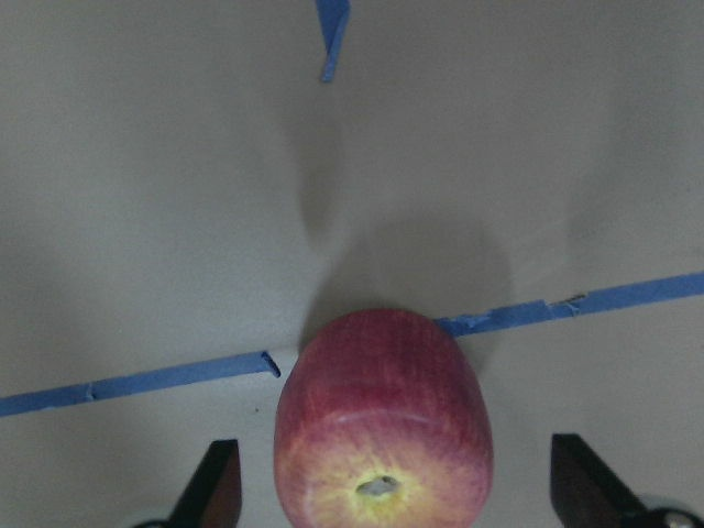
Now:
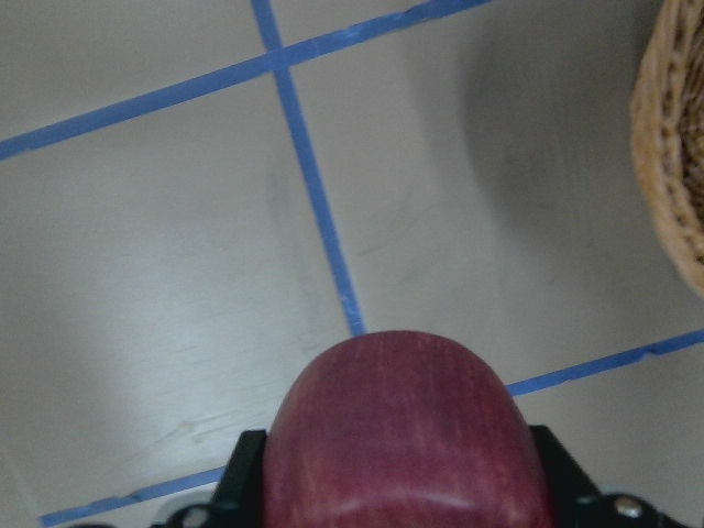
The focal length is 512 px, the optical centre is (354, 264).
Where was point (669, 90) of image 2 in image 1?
out of view
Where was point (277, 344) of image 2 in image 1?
out of view
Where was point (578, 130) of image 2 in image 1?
out of view
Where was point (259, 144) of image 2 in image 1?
out of view
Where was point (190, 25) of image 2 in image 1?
out of view
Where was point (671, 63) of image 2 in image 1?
out of view
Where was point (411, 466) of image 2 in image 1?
moved
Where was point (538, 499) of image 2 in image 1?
on the gripper
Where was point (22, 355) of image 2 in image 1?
out of view
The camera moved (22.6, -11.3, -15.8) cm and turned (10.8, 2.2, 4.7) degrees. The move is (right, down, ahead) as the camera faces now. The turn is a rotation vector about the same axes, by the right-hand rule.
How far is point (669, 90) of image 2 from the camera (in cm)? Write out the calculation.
In image 1: out of view, so can't triangulate
Depth ≈ 22.6 cm
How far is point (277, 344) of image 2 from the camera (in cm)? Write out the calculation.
In image 1: out of view, so can't triangulate
Depth ≈ 32.4 cm
